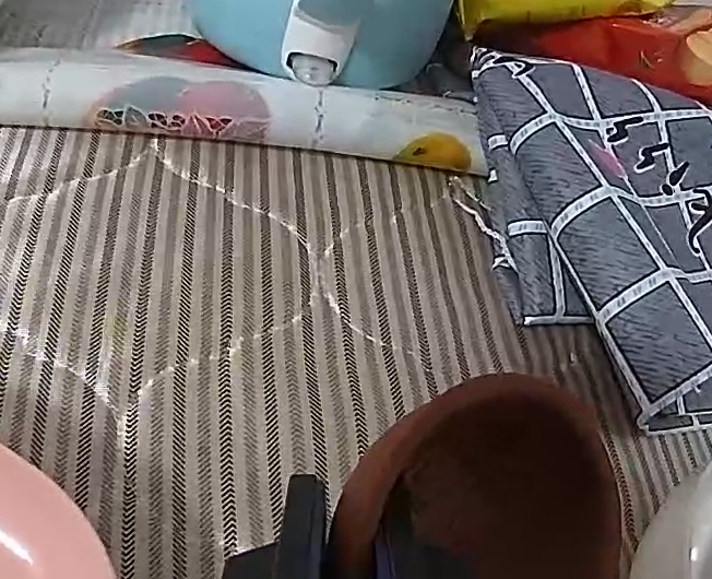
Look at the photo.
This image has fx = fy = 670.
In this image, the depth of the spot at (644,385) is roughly 9.5 in.
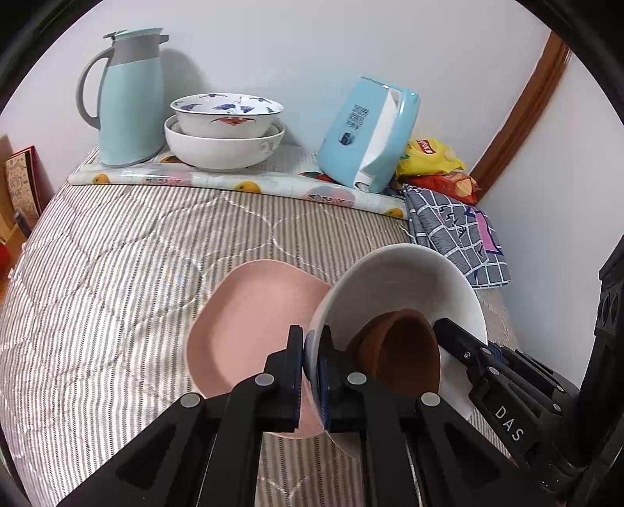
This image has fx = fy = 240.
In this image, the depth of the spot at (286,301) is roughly 9.2 in.
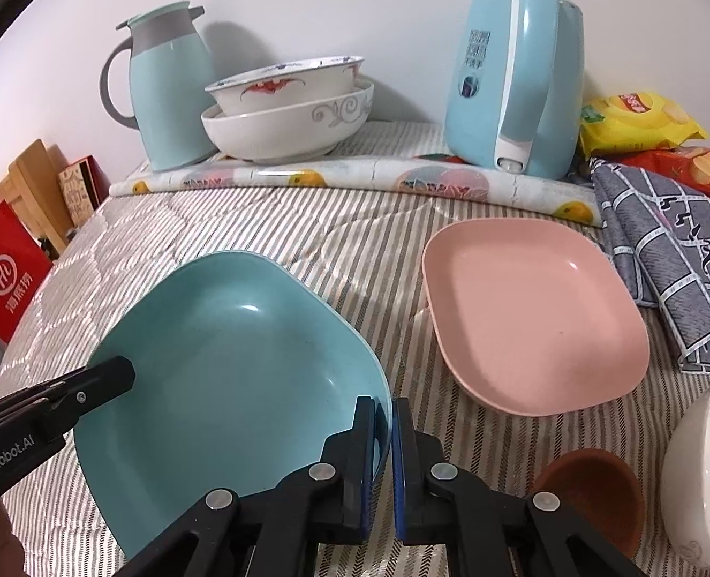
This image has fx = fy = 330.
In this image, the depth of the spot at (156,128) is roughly 13.5 in.
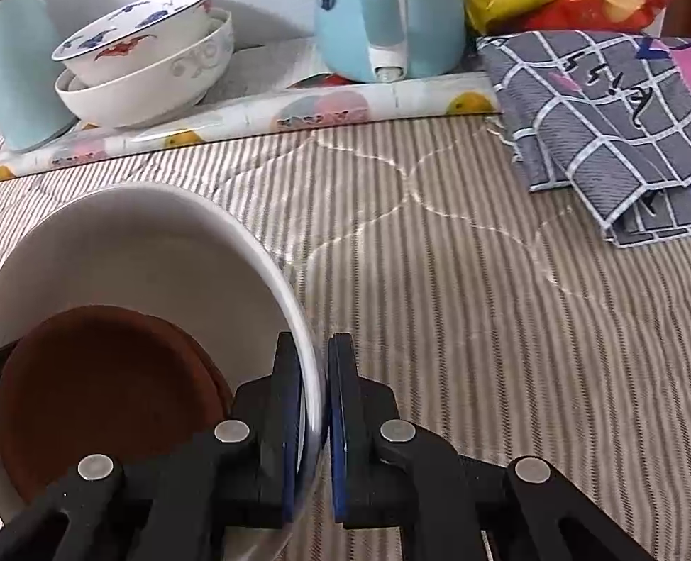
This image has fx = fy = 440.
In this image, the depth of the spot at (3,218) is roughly 13.9 in.
